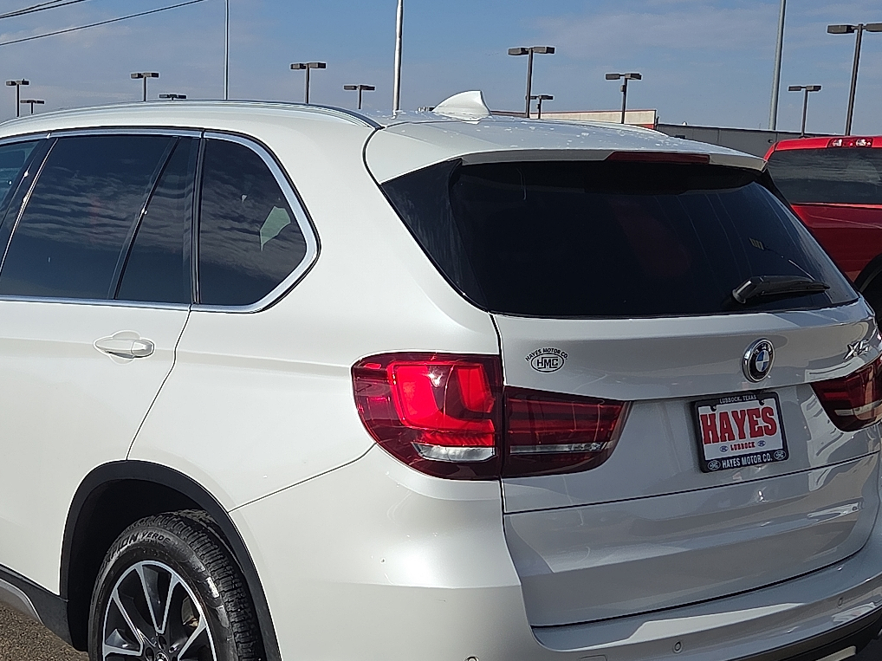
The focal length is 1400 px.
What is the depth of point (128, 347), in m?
3.330
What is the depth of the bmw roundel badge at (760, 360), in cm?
309.3
